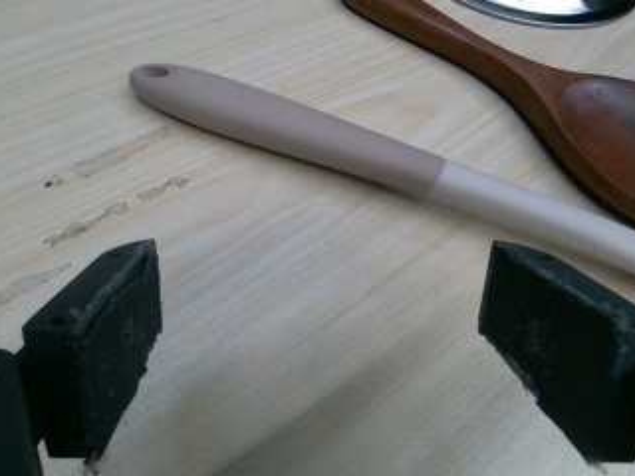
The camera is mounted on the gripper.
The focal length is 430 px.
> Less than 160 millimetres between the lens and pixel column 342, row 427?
yes
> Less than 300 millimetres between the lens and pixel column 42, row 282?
yes
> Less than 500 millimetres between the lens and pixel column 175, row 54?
yes
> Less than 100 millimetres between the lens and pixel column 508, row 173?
no
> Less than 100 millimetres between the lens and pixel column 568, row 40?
no
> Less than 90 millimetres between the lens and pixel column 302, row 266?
no
